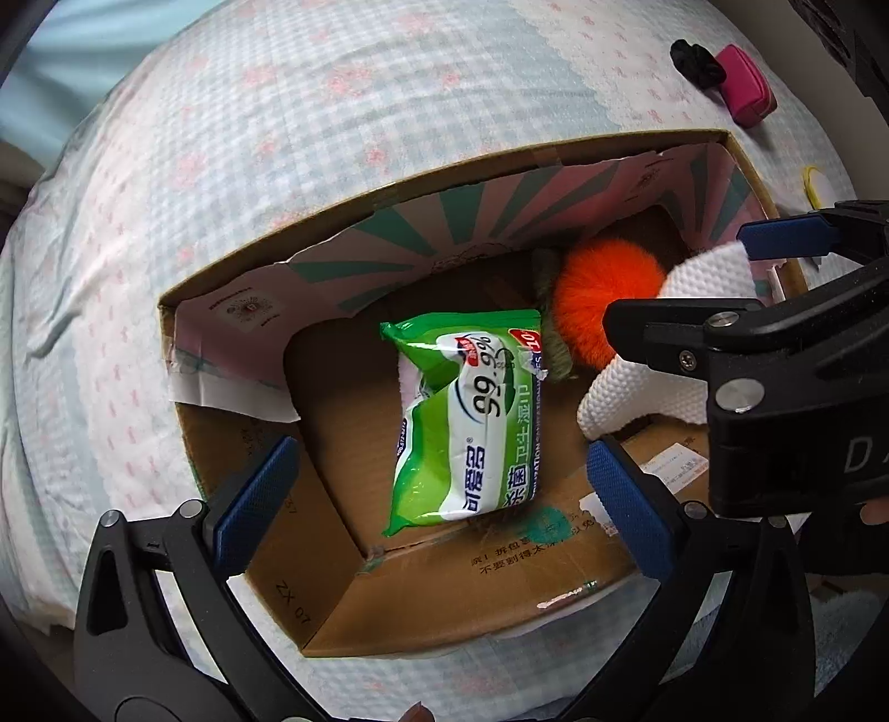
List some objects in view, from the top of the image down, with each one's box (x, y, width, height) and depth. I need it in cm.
cardboard box: [160, 131, 617, 525]; 20.1 cm
orange fluffy pom-pom: [552, 238, 114, 132]; 15.4 cm
green wet wipes pack: [381, 310, 165, 226]; 11.7 cm

